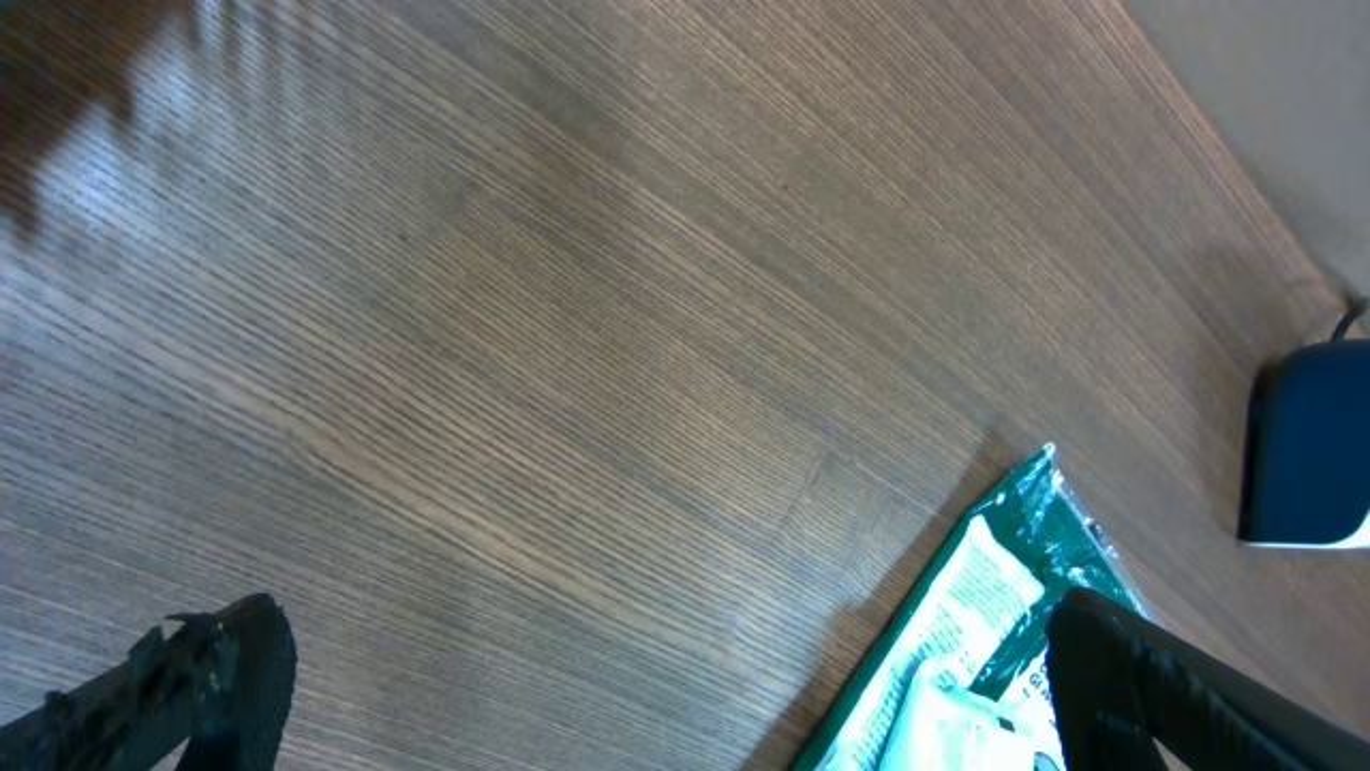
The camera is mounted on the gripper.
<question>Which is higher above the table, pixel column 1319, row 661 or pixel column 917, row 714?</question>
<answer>pixel column 917, row 714</answer>
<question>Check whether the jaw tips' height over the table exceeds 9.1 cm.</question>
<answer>Yes.</answer>
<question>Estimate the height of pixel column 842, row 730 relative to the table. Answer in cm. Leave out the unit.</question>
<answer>1.6</answer>
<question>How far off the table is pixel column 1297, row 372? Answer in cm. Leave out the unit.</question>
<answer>2.0</answer>
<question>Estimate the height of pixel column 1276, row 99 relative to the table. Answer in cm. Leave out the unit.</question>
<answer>1.8</answer>
